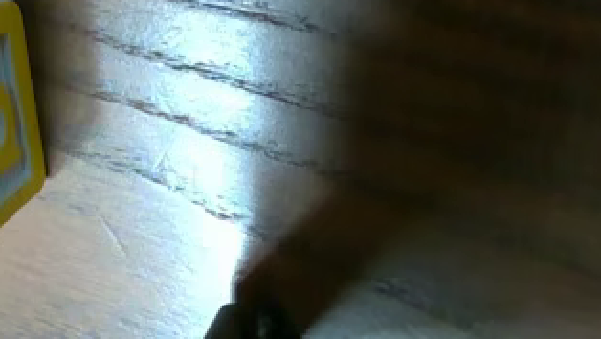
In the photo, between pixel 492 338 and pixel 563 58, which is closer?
pixel 563 58

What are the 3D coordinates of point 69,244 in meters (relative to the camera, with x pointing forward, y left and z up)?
(0.098, 0.037, -0.012)

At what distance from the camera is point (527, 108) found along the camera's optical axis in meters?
0.072

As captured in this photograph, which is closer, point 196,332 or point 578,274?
point 578,274

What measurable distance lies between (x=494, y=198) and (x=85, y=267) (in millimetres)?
64

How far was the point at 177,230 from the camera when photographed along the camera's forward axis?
0.301 feet

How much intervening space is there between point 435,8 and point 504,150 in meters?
0.019

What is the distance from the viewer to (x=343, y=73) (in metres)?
0.074

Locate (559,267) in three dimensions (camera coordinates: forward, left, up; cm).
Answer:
(8.1, -3.2, -1.2)

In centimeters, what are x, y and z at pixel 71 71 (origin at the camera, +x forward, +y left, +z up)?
(8.2, 3.1, 1.3)

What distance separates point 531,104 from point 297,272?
0.039 m

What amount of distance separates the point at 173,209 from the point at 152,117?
0.048ft

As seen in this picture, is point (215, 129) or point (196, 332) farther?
point (196, 332)

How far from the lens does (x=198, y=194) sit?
0.287 feet

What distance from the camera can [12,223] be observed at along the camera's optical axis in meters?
0.099

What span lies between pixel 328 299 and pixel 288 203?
0.017 metres

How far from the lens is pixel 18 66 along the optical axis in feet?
0.260

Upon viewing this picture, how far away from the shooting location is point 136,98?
8.2 cm

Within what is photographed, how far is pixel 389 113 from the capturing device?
7.5cm

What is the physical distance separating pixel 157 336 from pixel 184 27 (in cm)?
5.5

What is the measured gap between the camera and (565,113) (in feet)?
0.234
